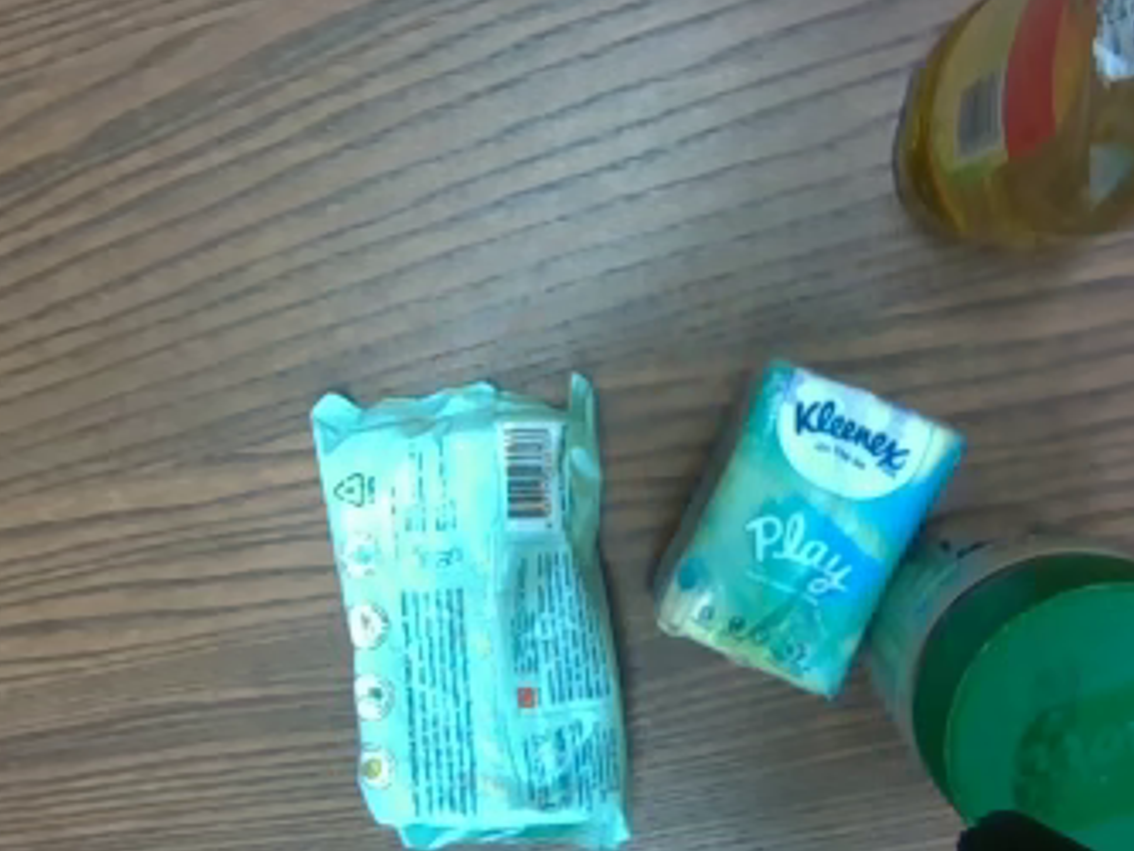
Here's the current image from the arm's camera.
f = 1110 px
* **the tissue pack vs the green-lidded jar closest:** the green-lidded jar
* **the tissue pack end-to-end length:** 73 mm
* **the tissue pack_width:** 52 mm
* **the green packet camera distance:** 293 mm
